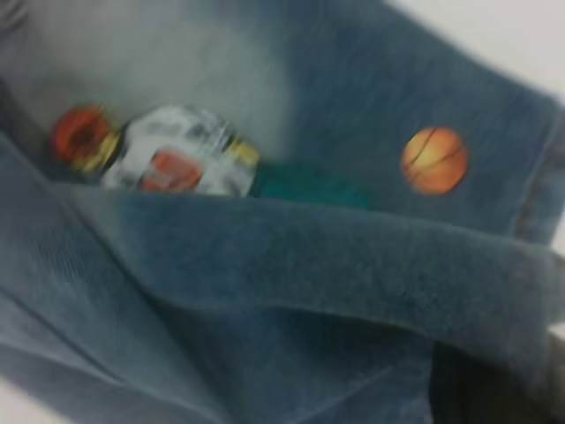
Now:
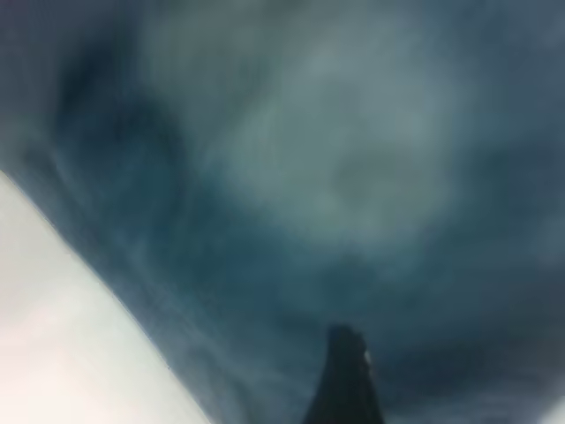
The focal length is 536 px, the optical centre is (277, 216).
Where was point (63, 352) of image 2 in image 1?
out of view
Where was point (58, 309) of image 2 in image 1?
out of view
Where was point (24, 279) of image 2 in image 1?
out of view
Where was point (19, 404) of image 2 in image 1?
out of view
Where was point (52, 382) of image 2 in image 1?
out of view
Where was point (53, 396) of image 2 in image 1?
out of view
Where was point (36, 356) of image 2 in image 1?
out of view
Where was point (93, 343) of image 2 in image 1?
out of view
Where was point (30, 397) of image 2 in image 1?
out of view
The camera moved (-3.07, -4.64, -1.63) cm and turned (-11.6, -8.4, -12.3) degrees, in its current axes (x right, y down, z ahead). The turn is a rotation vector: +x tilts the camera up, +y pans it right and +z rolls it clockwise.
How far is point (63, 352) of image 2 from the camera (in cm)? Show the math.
Match in image 1: out of view, so can't triangulate
Estimated depth: about 28.6 cm
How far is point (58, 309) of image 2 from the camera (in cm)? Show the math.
Match in image 1: out of view, so can't triangulate
Estimated depth: about 28.5 cm
